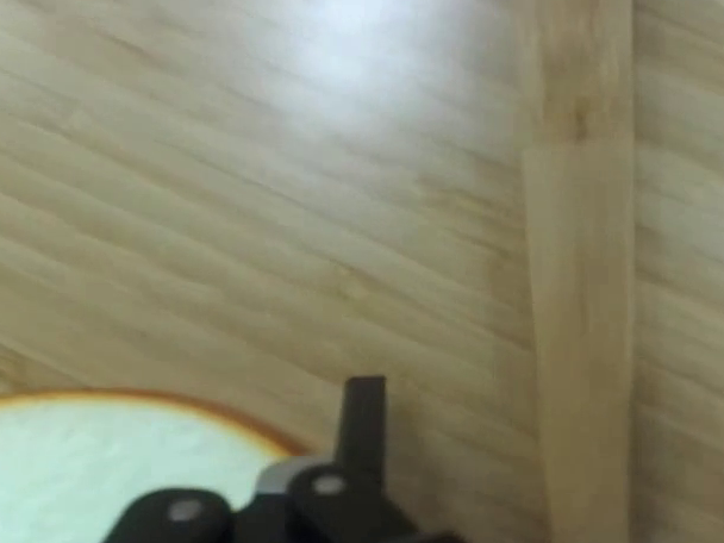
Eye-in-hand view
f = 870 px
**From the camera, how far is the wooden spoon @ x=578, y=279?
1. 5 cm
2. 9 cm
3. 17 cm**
3.

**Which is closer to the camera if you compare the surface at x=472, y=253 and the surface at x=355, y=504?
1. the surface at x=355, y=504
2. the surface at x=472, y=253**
1.

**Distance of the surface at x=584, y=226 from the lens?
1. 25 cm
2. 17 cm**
2.

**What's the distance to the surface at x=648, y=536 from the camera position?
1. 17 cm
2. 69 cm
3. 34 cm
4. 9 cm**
1.

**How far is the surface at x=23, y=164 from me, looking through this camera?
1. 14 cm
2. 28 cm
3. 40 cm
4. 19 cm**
4.

